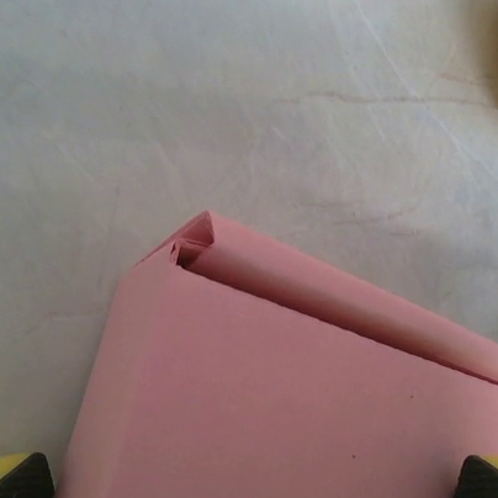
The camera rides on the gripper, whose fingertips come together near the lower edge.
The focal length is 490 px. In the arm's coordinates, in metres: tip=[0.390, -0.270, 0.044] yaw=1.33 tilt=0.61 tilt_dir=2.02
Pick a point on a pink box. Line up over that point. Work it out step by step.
Pink box: pixel (281, 418)
Where the gripper would land: (256, 480)
Offset right in the image ≈ -0.001 m
Offset up in the image ≈ 0.017 m
Image right, in the arm's axes = (cos(yaw), sin(yaw)) = (cos(1.33), sin(1.33)) = (0.238, 0.971)
Image up, in the arm's axes = (-sin(yaw), cos(yaw)) = (-0.971, 0.238)
Move = offset right × image right + offset up × image up = -0.001 × (0.238, 0.971) + 0.017 × (-0.971, 0.238) = (-0.017, 0.003) m
Goal = tip + move = (0.390, -0.270) + (-0.017, 0.003) = (0.373, -0.267) m
Length of the move = √((-0.017)² + 0.003²) = 0.017 m
Lined up before moving (within 0.02 m)? 0.017 < 0.02, so yes
